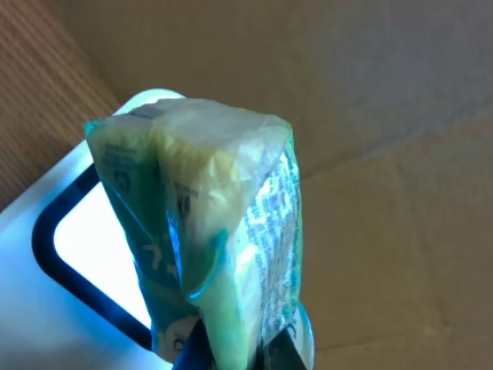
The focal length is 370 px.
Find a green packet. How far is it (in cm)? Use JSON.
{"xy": [195, 156], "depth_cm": 6.7}
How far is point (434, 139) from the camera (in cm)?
20.4
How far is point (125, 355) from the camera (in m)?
0.131
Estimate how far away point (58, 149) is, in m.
0.206
